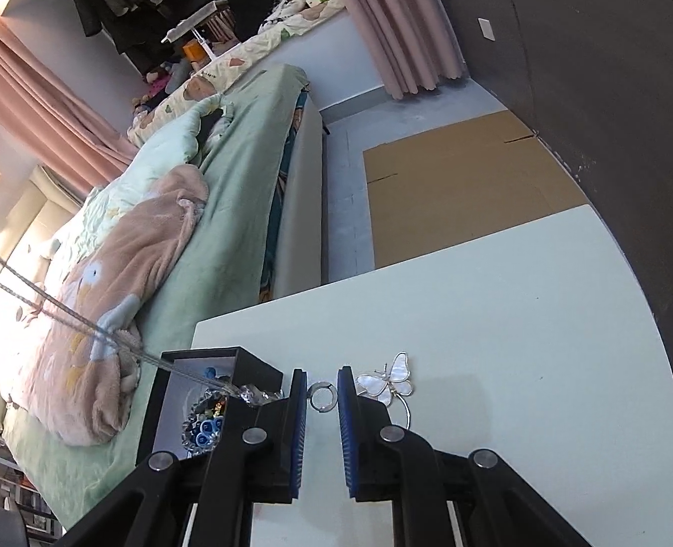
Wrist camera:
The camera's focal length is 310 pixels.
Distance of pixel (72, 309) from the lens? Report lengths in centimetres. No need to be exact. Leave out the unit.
45
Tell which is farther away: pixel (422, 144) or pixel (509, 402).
pixel (422, 144)
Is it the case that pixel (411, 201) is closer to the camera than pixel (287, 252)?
no
